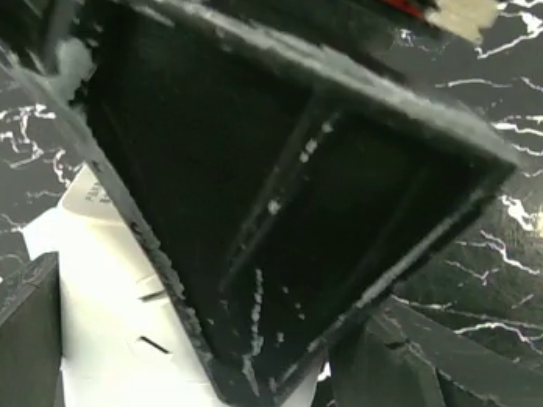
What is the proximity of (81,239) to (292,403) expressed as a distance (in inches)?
2.38

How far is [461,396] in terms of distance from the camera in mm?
75

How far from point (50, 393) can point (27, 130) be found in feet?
1.87

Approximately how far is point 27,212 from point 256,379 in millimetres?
512

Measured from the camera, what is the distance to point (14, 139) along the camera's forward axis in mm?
634

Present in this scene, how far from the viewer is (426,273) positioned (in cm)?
41.6

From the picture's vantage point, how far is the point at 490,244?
41.2 cm

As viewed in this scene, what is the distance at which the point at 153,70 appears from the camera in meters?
0.09

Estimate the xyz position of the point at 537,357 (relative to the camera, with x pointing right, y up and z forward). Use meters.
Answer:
(0.153, -0.090, 0.370)

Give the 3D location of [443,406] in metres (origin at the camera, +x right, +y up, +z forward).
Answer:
(0.022, -0.026, 0.080)

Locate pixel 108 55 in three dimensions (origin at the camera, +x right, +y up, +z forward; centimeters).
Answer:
(-2.3, 2.1, 8.4)

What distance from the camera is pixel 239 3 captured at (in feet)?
0.27

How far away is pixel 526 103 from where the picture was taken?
45.3 cm

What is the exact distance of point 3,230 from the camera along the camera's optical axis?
572mm

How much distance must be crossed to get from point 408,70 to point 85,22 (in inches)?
17.78

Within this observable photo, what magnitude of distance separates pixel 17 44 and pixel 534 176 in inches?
15.80

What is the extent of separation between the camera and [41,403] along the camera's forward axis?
0.12m

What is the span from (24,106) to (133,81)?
63.2 cm
